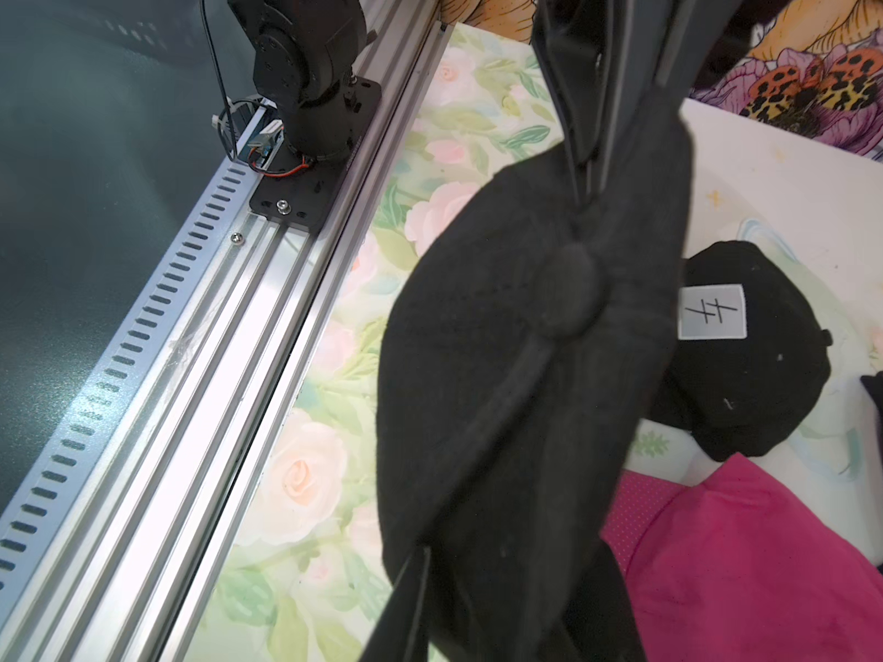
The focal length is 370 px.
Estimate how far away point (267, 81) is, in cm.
29.2
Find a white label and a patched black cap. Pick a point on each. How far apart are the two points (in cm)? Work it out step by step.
White label: at (713, 315), depth ≈ 31.1 cm
Patched black cap: at (738, 391), depth ≈ 30.7 cm
Offset across the image ≈ 6.2 cm
Depth offset = 31.1 - 30.7 = 0.4 cm
Straight-line distance = √(offset across the image² + depth offset²) = √(6.2² + 0.4²) = 6.2 cm
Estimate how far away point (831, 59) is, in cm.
45.9
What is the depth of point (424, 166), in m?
0.406
